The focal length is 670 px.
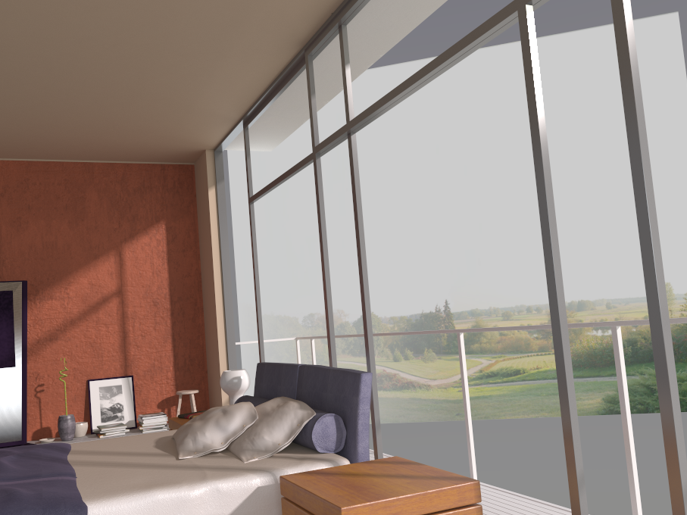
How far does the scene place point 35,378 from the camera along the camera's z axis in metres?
6.72

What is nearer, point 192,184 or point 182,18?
point 182,18

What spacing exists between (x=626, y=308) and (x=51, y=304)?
19.2 m

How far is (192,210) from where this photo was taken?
7611 mm

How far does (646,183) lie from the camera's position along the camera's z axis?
2250 millimetres

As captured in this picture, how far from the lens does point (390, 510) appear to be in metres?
2.30

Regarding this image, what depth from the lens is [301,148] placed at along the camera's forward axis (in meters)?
25.0

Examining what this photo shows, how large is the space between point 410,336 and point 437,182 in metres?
5.45

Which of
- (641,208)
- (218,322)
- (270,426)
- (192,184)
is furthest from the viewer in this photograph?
(192,184)

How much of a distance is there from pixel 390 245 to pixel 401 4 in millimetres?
19638

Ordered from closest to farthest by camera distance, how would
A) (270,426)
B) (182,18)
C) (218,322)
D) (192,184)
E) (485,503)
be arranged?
(270,426)
(485,503)
(182,18)
(218,322)
(192,184)

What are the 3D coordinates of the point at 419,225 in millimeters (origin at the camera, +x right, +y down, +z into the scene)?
(2652, -1126, 23653)

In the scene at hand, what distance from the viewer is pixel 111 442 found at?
4065mm

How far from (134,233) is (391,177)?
685 inches

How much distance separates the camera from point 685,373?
21.1 m

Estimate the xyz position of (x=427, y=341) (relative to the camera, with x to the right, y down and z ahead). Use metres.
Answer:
(2.90, 2.90, 23.25)

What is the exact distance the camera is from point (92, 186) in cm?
719

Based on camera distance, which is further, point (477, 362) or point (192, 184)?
point (477, 362)

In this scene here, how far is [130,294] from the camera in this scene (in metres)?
7.21

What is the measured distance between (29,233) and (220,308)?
2115 millimetres

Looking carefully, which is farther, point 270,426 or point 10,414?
point 10,414

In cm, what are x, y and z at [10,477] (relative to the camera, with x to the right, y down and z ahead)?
(-153, 101, 303)

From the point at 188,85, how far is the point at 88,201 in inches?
98.3
